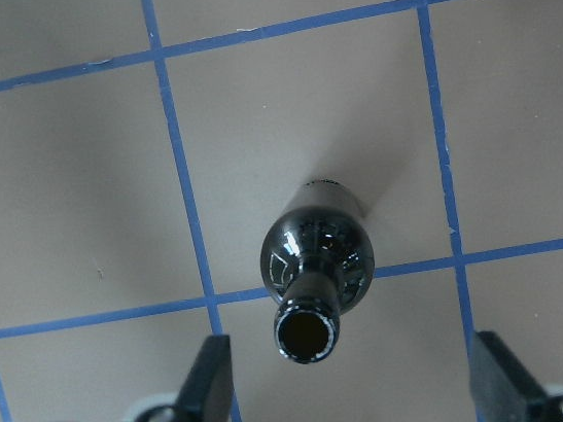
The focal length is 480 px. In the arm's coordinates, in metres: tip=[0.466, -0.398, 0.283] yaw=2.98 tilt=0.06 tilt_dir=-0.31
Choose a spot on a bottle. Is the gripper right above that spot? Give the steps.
Bottle: pixel (316, 254)
Going straight down, the gripper lands at: (346, 257)
Offset right in the image ≈ -0.018 m
Offset up in the image ≈ 0.003 m
Image right, in the arm's axes = (cos(yaw), sin(yaw)) = (cos(2.98), sin(2.98)) = (-0.987, 0.161)
Image up, in the arm's axes = (-sin(yaw), cos(yaw)) = (-0.161, -0.987)
Move = offset right × image right + offset up × image up = -0.018 × (-0.987, 0.161) + 0.003 × (-0.161, -0.987) = (0.017, -0.006) m
Target = tip + move = (0.466, -0.398) + (0.017, -0.006) = (0.483, -0.404) m
Length of the move = √(0.017² + (-0.006)²) = 0.018 m
Lined up (within 0.02 m)? 0.018 < 0.02, so yes
